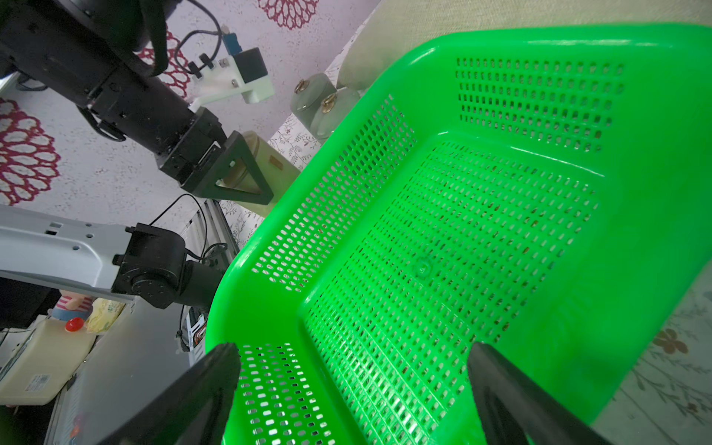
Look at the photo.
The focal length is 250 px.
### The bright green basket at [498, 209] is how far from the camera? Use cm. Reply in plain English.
Roughly 24.5 centimeters from the viewpoint.

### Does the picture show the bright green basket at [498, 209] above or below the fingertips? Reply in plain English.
In the picture, the bright green basket at [498, 209] is above the fingertips.

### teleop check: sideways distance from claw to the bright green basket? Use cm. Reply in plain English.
Close to 14.1 centimeters to the right.

